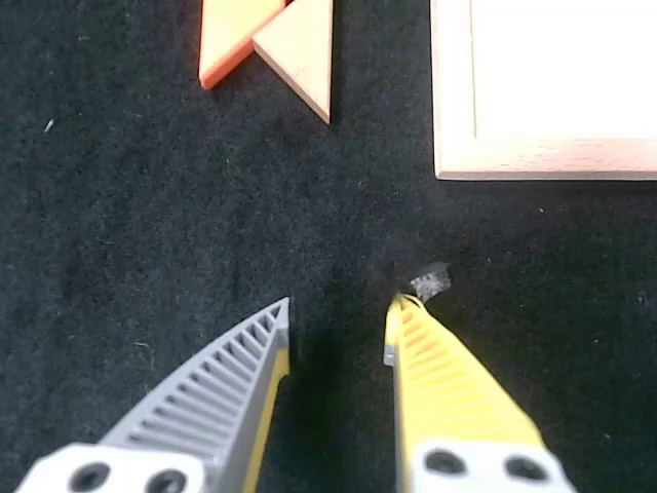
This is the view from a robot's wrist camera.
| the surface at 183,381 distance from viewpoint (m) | 0.092 |
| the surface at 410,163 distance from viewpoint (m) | 0.144 |
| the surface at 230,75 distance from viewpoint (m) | 0.149 |
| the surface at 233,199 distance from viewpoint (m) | 0.145 |
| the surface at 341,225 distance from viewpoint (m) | 0.142 |
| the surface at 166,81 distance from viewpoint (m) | 0.151 |
